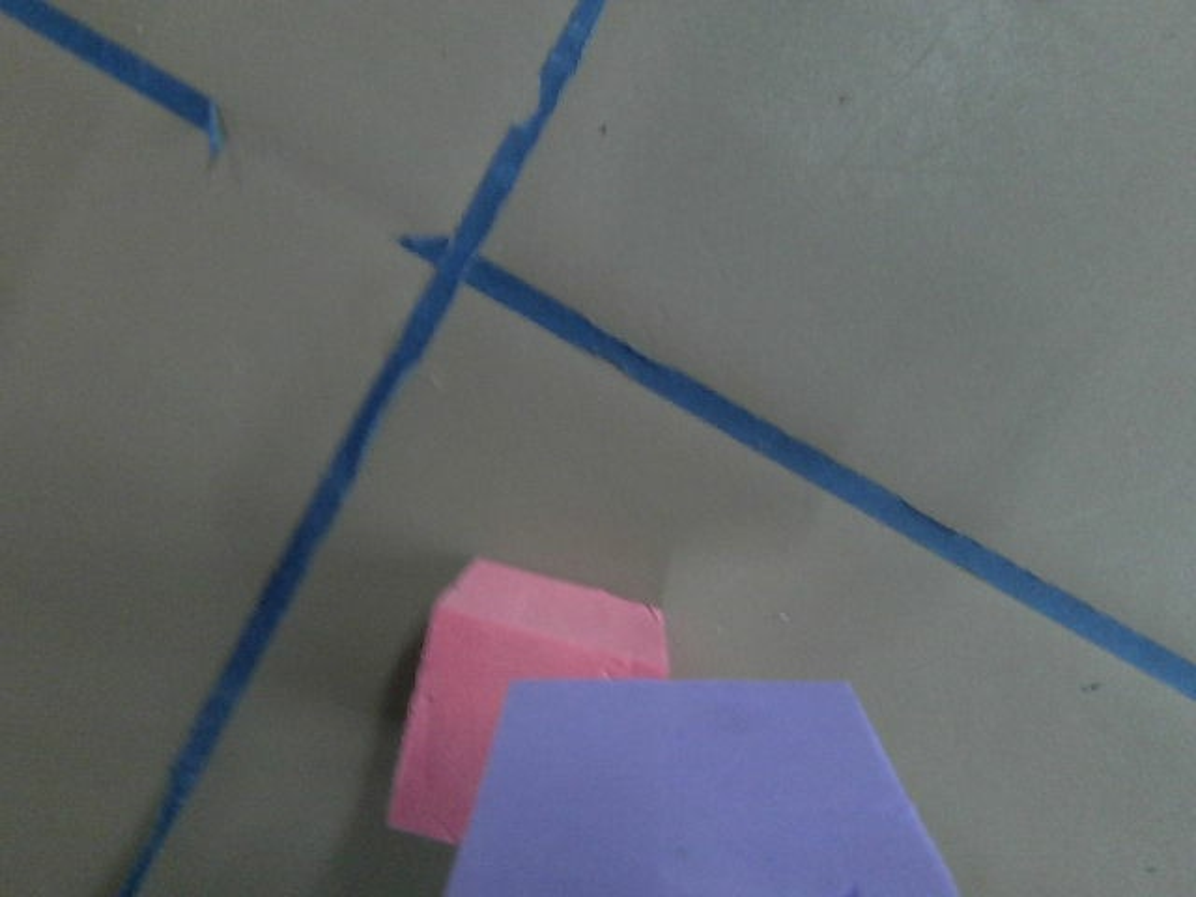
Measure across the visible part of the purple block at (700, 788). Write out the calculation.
Real span ≈ 7.6 cm
Edge pixels: (481, 788), (901, 788)
Apparent span = 901 - 481 = 420 px
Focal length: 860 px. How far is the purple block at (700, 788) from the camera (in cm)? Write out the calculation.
Distance = focal length · real span / apparent span = 860 · 7.6 / 420 = 15.6 cm
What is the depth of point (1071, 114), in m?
0.26
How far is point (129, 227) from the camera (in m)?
0.27
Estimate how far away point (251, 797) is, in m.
0.29
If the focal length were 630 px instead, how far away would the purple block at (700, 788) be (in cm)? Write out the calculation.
Distance = focal length · real span / apparent span = 630 · 7.6 / 420 = 11.4 cm
